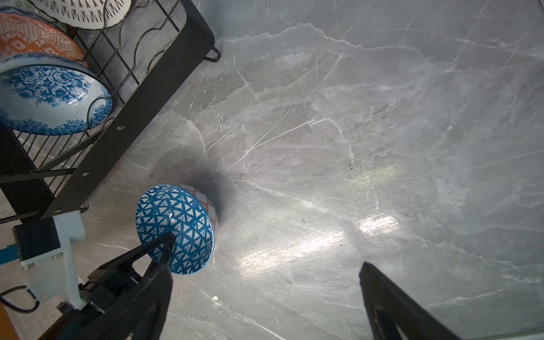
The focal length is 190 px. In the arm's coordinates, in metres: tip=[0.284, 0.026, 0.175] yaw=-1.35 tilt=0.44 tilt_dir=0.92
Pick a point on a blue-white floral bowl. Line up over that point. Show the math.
Blue-white floral bowl: pixel (50, 91)
Going straight down, the gripper lands at: (299, 188)
Gap right in the picture ~ -0.354 m
Gap up in the picture ~ 0.123 m
Picture right, in the arm's axes = (cos(yaw), sin(yaw)) = (cos(-1.35), sin(-1.35)) = (0.219, -0.976)
Picture up, in the arm's axes = (-sin(yaw), cos(yaw)) = (0.976, 0.219)
Move = gap right * picture right + gap up * picture up = -0.354 * (0.219, -0.976) + 0.123 * (0.976, 0.219) = (0.043, 0.372) m
New position = tip + move = (0.284, 0.026) + (0.043, 0.372) = (0.327, 0.398) m
Length of the move = sqrt(0.043**2 + 0.372**2) = 0.374 m
Lined up to begin with (within 0.02 m)? 0.374 >= 0.02, so no
